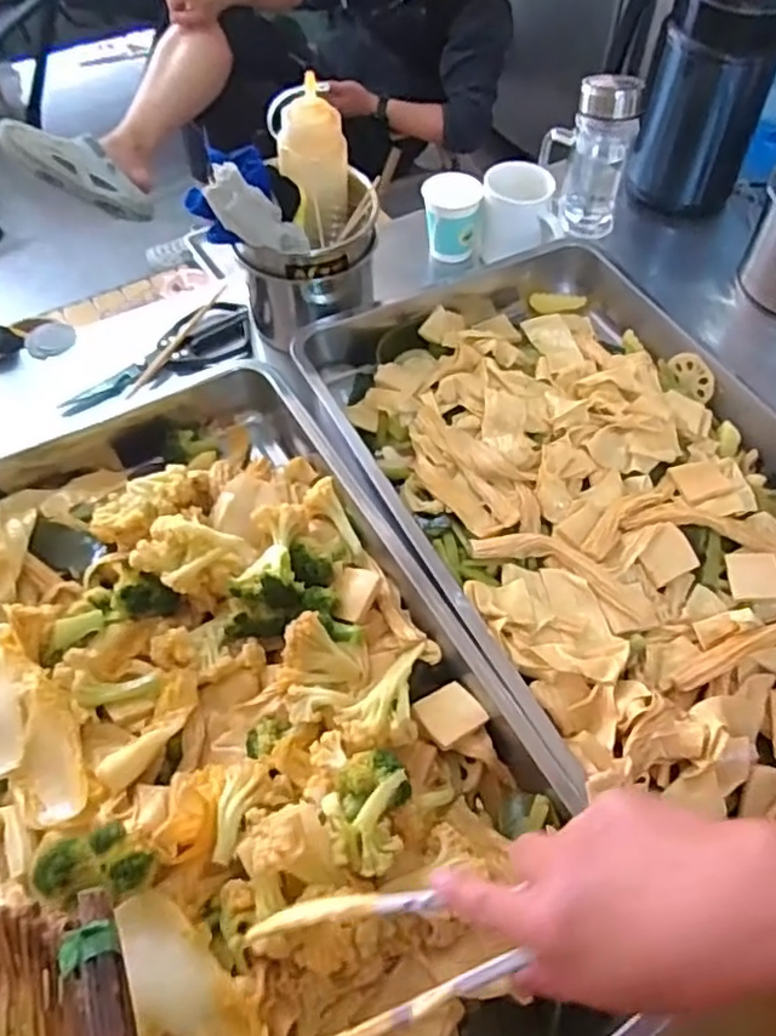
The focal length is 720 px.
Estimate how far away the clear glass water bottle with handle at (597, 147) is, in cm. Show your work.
Edges: (606, 74), (563, 233)
Actual size ≈ 21.1 cm
Size in the image = √((606 - 563)² + (233 - 74)²) = 165 px
Distance = focal length · actual size / size in the image = 720 · 21.1 / 165 = 92.1 cm
